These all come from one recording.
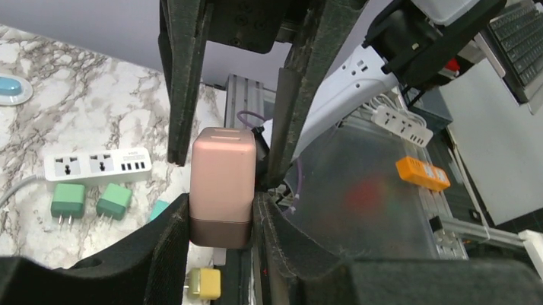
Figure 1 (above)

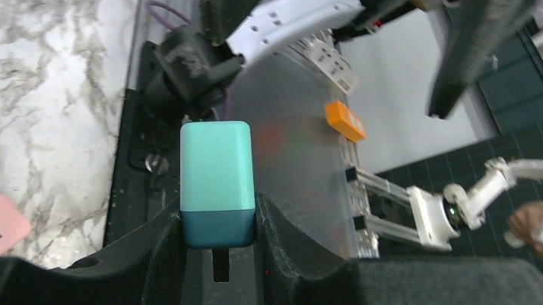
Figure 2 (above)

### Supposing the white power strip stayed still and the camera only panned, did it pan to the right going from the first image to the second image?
No

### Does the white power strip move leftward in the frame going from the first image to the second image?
No

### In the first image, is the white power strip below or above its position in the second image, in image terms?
Below

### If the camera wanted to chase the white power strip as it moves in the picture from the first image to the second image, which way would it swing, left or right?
Right

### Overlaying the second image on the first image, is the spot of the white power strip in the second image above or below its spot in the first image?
Above

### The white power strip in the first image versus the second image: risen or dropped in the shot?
Dropped

